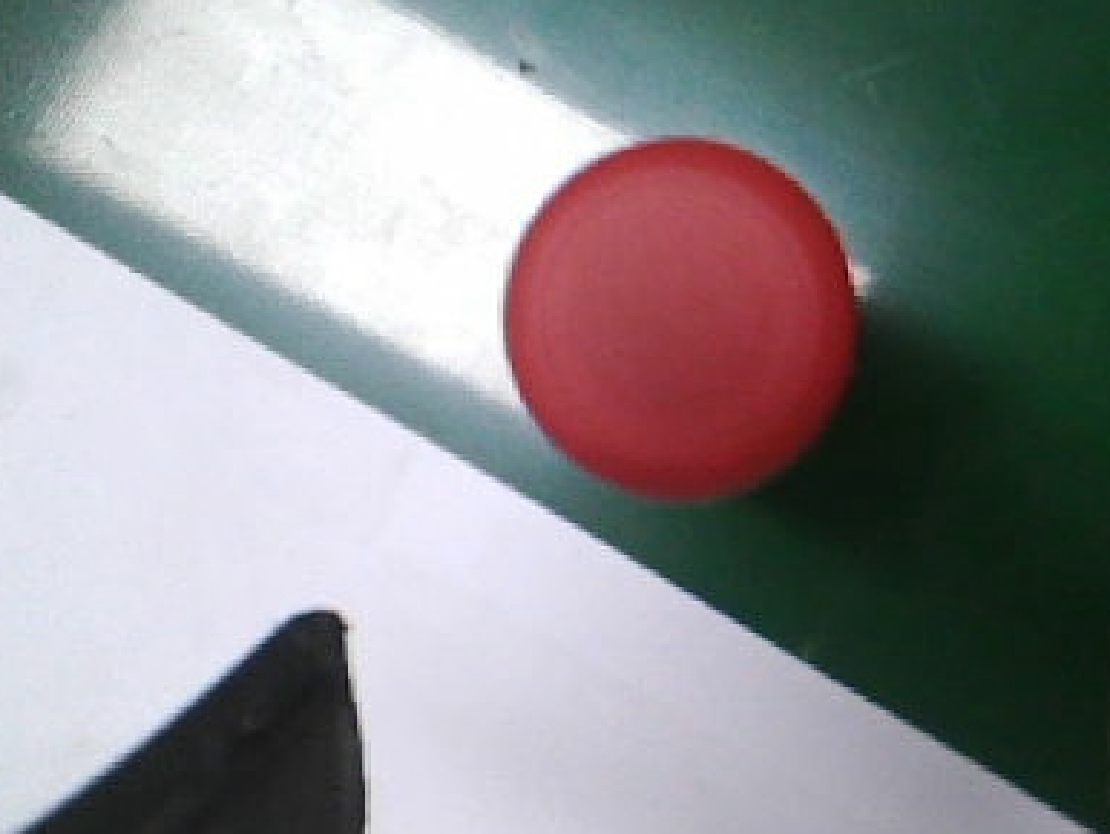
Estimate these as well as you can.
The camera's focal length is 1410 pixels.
1. is the red button over 2.2cm wide
(Y/N)
Y
